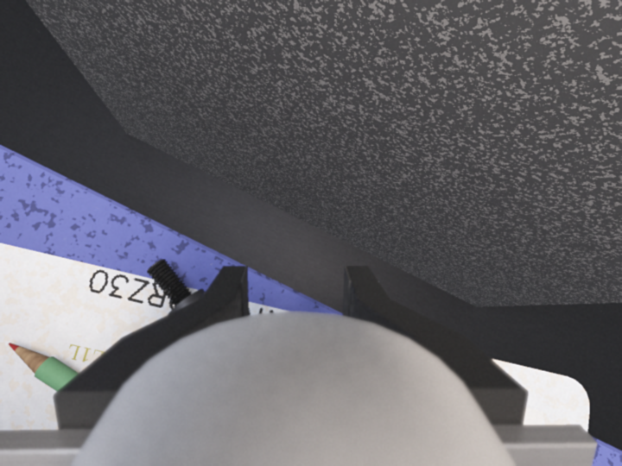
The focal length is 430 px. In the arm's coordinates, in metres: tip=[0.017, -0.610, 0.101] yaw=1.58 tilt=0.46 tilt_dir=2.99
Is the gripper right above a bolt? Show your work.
Bolt: pixel (173, 286)
Spot straight below the gripper: (284, 301)
Gap right in the picture ≈ -0.059 m
Gap up in the picture ≈ 0.009 m
Picture right, in the arm's axes = (cos(yaw), sin(yaw)) = (cos(1.58), sin(1.58)) = (-0.009, 1.000)
Picture up, in the arm's axes = (-sin(yaw), cos(yaw)) = (-1.000, -0.009)
Move = gap right × picture right + gap up × picture up = -0.059 × (-0.009, 1.000) + 0.009 × (-1.000, -0.009) = (-0.008, -0.059) m
Target = tip + move = (0.017, -0.610) + (-0.008, -0.059) = (0.009, -0.669) m
Length of the move = √((-0.008)² + (-0.059)²) = 0.060 m
Lined up (within 0.02 m)? 0.060 ≥ 0.02, so no
